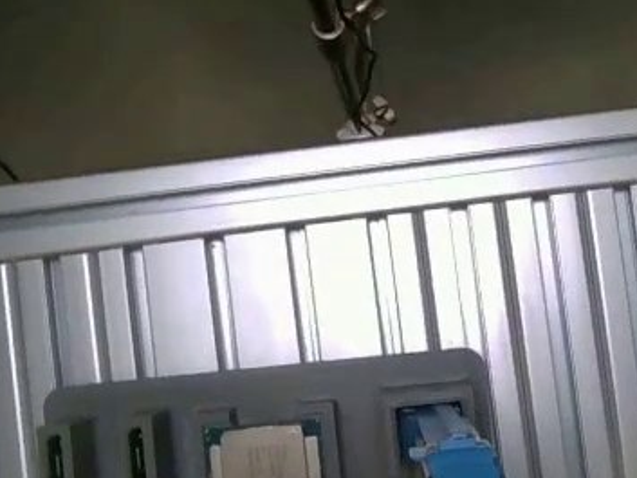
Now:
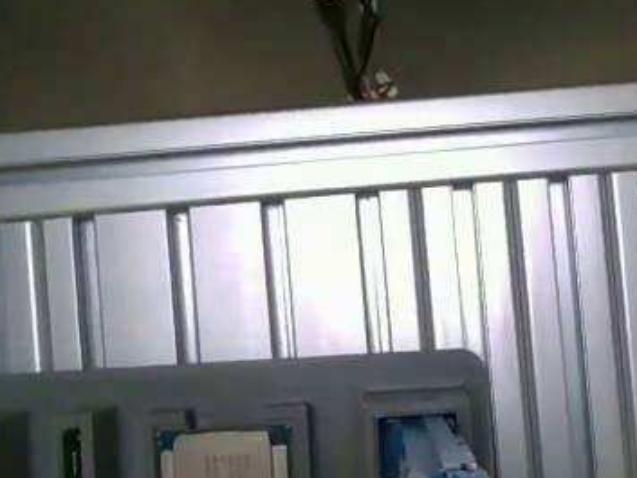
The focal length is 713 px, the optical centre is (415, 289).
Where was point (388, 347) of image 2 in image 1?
[400, 349]
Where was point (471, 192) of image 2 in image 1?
[466, 212]
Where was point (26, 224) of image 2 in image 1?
[83, 256]
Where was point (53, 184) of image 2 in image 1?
[105, 221]
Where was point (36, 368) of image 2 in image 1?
[97, 380]
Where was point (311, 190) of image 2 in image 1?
[328, 216]
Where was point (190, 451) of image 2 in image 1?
[235, 445]
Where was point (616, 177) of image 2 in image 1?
[590, 194]
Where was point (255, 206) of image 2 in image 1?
[280, 232]
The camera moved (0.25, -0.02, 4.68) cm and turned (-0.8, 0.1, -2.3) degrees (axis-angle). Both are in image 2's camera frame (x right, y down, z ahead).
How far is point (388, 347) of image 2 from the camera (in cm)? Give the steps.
In image 1: (400, 349)
Lens distortion: small
Without the rotation = (400, 349) rotated by (0.8, -0.1, 2.3) degrees = (397, 338)
Shift in x = 397 - 388 = 9 px, too small to triangulate
Depth ≈ 29.2 cm
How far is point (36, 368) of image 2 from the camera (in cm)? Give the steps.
In image 1: (97, 380)
Lens distortion: small
Without the rotation = (97, 380) rotated by (0.8, -0.1, 2.3) degrees = (93, 357)
Shift in x = 93 - 36 = 57 px
Pixels from centre = 93 - 415 = -322 px
Depth = (focal length · move right - pixels from centre · move ahead) / shift = (713 · 0.25 - (-322) · 4.68) / 57 = (178.25 - (-1506.96)) / 57 = 1685.21 / 57 = 29.6 cm
